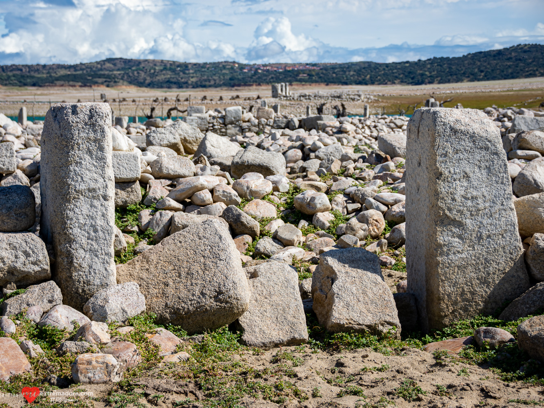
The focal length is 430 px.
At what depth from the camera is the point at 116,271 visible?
493 centimetres

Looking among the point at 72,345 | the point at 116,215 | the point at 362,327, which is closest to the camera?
the point at 72,345

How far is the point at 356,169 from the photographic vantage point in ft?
36.3

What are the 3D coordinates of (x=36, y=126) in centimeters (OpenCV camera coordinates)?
(-875, -287, 1557)

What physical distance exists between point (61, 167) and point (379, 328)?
12.5 ft

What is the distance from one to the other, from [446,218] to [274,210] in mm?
4006

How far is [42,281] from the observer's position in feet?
15.7

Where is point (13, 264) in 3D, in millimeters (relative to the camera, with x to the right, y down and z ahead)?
(-2826, 667, 4586)

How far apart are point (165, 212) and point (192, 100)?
144ft

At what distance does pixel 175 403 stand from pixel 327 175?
807 cm

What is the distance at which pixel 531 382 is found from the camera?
11.3 ft

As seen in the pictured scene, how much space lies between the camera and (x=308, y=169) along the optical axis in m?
11.2

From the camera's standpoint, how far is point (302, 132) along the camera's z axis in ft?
52.2

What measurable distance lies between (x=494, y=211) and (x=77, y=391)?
14.5 ft

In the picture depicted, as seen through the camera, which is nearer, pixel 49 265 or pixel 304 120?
pixel 49 265

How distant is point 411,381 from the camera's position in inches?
141

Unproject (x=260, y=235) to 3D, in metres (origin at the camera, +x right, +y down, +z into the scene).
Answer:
(-0.19, 0.54, 7.40)

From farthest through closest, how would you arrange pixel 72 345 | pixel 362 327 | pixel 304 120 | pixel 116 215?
pixel 304 120 > pixel 116 215 > pixel 362 327 > pixel 72 345

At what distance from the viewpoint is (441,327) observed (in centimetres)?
470

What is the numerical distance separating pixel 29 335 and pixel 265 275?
2.53m

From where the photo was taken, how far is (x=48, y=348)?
13.0 feet

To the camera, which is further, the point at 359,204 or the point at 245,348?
the point at 359,204

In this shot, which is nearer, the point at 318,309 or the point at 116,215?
the point at 318,309
